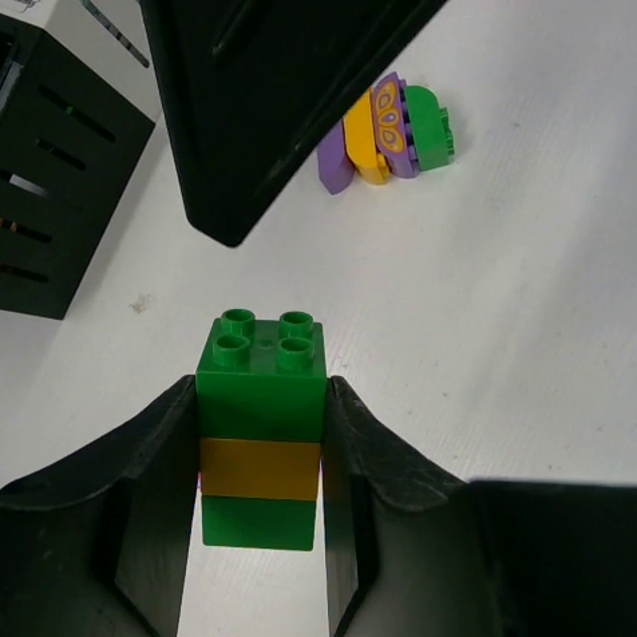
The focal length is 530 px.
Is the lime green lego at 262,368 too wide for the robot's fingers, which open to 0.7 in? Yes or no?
yes
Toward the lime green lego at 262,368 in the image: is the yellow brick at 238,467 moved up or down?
up
